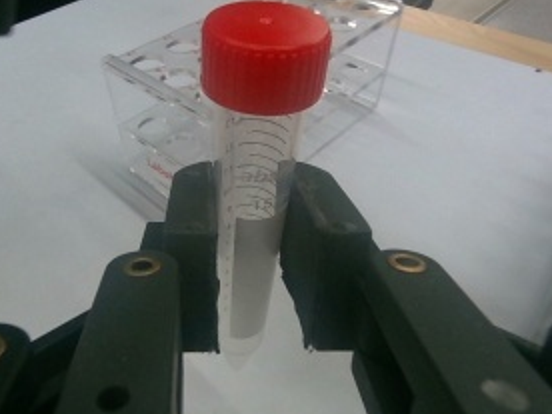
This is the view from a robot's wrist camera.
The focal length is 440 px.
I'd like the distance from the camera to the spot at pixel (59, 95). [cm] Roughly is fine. I'd say 31 centimeters.
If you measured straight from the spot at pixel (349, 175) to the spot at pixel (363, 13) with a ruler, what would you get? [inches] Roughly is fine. approx 4 inches
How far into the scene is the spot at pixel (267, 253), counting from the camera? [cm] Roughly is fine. I'd say 10 centimeters.
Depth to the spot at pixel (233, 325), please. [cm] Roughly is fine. It's 12 centimeters away.
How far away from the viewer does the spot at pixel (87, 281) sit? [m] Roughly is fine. It's 0.20 meters away.
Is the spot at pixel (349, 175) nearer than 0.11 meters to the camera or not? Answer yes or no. No
